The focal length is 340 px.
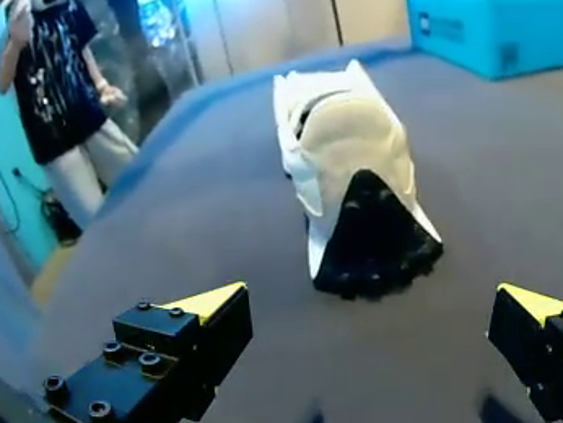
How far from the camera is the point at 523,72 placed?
0.425 m

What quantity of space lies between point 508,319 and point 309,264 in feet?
0.542

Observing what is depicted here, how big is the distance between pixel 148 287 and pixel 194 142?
331 mm

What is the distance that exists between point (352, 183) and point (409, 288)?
3.31 inches

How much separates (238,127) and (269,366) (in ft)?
1.430

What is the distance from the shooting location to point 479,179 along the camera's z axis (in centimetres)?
26.7

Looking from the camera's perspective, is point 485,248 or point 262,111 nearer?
point 485,248

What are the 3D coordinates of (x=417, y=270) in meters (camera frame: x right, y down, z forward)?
(0.088, 0.042, 0.214)

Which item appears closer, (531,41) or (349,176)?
(349,176)

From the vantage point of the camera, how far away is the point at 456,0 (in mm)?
445

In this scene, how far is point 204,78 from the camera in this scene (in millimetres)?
2183

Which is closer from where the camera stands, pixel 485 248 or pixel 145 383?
pixel 145 383

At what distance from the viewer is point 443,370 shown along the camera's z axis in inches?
6.11

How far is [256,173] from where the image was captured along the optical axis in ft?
1.330

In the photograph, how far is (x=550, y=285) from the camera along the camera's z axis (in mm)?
161

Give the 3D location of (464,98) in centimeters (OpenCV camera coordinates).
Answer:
(25.4, -15.9, 41.2)

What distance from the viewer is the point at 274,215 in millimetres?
324
